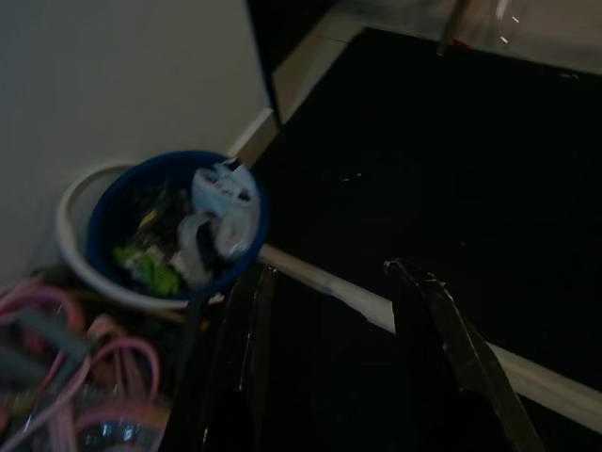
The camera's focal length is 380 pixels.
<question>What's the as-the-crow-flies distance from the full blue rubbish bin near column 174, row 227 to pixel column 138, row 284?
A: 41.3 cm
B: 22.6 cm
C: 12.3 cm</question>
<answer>C</answer>
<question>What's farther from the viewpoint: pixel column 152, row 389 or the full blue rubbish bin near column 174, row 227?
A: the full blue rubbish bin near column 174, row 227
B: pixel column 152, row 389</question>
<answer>A</answer>
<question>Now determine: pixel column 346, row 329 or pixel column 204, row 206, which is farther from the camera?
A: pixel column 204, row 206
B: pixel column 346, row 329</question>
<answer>B</answer>
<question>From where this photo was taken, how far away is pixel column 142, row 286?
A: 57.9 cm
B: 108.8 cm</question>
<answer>A</answer>
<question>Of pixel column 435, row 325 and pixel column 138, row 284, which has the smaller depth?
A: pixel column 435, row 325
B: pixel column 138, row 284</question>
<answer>A</answer>
